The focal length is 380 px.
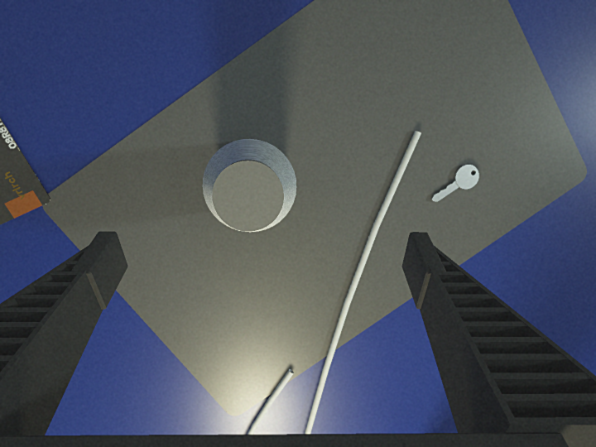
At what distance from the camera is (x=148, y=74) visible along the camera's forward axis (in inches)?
10.03

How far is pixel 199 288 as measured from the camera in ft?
0.949

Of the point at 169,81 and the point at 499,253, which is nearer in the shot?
the point at 169,81

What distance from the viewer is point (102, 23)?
245 mm

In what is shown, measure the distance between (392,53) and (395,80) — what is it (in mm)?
19

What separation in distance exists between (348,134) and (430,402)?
0.810ft

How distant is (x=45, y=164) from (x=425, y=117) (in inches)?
10.74

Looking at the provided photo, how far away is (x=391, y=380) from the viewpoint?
32.6 cm

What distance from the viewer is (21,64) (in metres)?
0.245

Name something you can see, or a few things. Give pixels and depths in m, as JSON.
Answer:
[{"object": "bottle", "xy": [249, 185], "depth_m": 0.157}, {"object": "key", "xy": [459, 181], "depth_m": 0.290}]

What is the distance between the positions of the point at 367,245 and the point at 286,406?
155mm

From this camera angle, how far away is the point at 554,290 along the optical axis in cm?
32.4

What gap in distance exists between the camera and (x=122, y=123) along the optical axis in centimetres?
25.9

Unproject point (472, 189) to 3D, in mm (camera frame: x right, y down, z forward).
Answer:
(137, -26, 296)

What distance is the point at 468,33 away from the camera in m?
0.270

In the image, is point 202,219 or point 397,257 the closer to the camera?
point 202,219

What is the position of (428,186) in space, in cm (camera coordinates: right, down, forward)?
(10.1, -2.9, 29.1)
